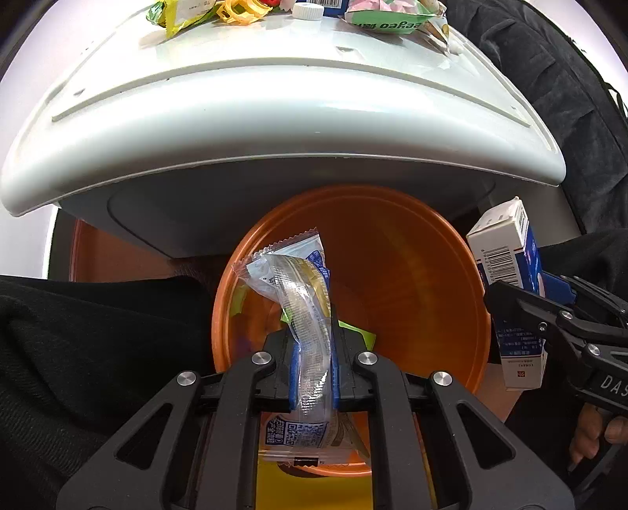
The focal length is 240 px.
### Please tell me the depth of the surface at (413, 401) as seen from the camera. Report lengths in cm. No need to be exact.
6

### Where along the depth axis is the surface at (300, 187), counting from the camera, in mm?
194

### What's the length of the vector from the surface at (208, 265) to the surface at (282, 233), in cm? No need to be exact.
30

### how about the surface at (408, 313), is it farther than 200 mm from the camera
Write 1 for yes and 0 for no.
1

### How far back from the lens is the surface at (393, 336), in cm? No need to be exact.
30

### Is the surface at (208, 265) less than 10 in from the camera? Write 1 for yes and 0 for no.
0

